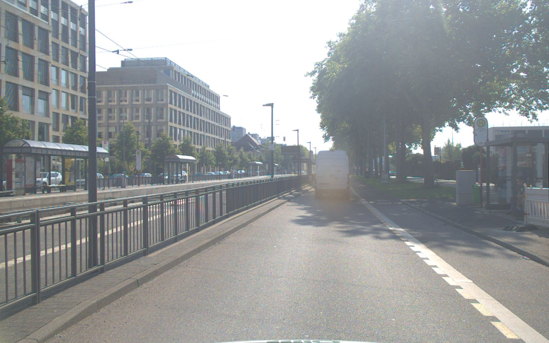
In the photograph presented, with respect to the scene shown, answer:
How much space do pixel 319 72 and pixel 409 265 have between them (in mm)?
27500

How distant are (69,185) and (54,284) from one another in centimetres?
2803

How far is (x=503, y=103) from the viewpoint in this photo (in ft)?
113

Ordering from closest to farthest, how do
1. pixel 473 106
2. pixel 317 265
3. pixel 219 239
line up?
pixel 317 265, pixel 219 239, pixel 473 106

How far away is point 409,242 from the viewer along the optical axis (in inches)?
404

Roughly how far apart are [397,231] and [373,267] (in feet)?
16.3

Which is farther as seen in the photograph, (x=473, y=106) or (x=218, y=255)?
(x=473, y=106)

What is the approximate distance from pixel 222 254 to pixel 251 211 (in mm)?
7414

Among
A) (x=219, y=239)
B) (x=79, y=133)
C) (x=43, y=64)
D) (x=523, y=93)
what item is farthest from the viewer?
(x=43, y=64)

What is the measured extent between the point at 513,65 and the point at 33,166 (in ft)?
98.4

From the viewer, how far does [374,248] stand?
932cm

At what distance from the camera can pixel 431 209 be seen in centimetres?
1859

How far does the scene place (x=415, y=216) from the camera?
1659 centimetres

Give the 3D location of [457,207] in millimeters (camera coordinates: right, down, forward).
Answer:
(7169, 1481, 18501)

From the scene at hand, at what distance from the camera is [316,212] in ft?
56.7

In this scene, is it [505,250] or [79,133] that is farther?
[79,133]

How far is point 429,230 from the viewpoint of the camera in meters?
12.5

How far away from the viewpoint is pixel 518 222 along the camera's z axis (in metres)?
13.3

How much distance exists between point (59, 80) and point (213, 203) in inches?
3040

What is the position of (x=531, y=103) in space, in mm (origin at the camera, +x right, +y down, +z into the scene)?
(20105, -4935, 36836)

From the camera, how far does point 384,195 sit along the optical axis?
2850 cm

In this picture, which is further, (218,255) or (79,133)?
(79,133)

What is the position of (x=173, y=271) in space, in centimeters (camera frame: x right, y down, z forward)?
(-158, 147, 690)
